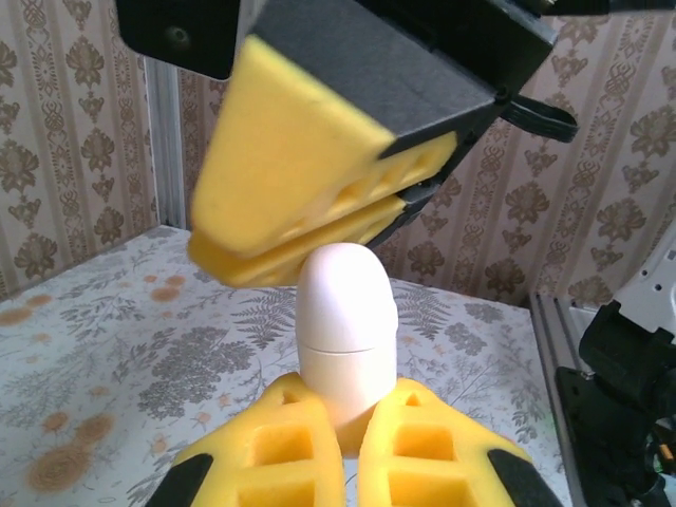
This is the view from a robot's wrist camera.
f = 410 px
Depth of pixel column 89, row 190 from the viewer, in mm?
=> 687 millimeters
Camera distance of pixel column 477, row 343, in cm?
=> 57.2 centimeters
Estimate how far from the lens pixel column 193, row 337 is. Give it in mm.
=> 522 millimeters
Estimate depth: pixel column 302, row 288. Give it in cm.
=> 8.5 centimeters
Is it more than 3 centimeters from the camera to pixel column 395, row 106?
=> yes
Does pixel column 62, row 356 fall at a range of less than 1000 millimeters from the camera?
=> yes
